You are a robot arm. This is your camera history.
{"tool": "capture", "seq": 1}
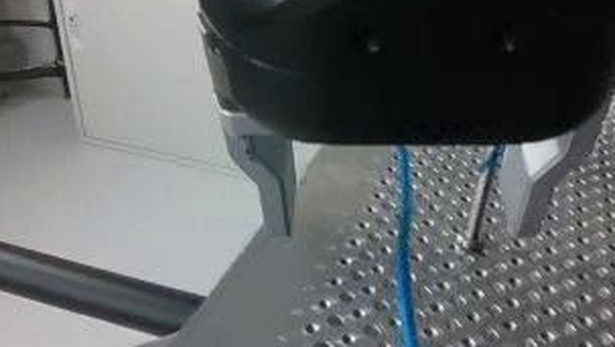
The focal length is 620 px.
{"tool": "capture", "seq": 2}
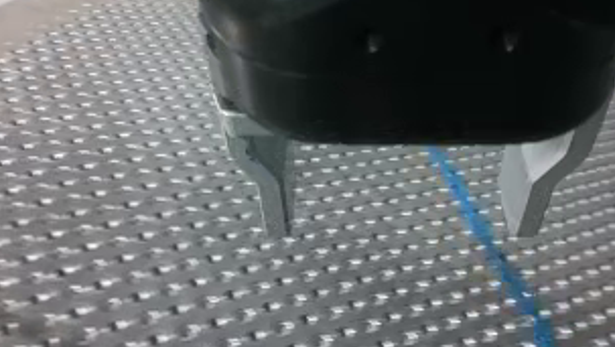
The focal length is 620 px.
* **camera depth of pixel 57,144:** 0.40 m
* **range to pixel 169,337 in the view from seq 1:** 0.34 m
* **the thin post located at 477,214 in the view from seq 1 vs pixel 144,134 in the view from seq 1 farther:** pixel 144,134 in the view from seq 1
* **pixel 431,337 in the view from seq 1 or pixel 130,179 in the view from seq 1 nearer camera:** pixel 431,337 in the view from seq 1
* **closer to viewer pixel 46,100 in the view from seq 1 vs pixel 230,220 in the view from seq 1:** pixel 230,220 in the view from seq 1
